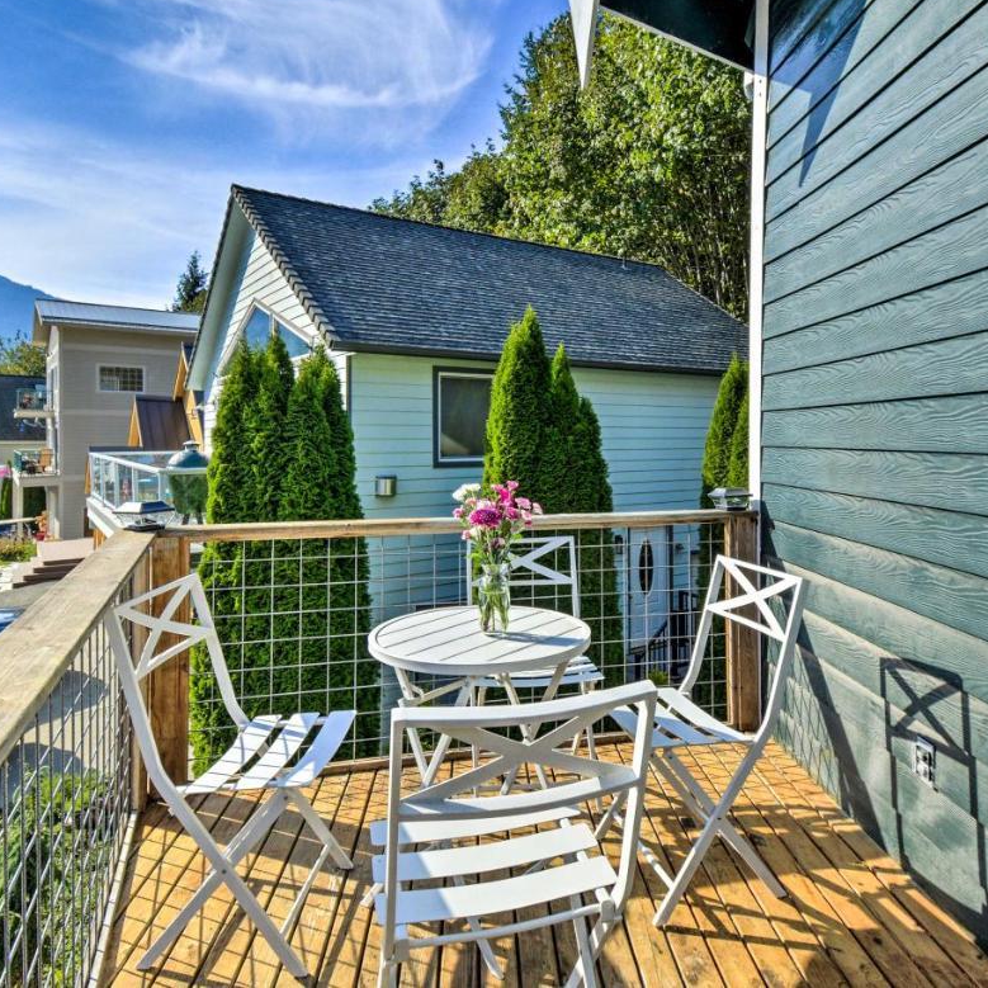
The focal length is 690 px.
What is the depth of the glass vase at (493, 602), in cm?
258.0
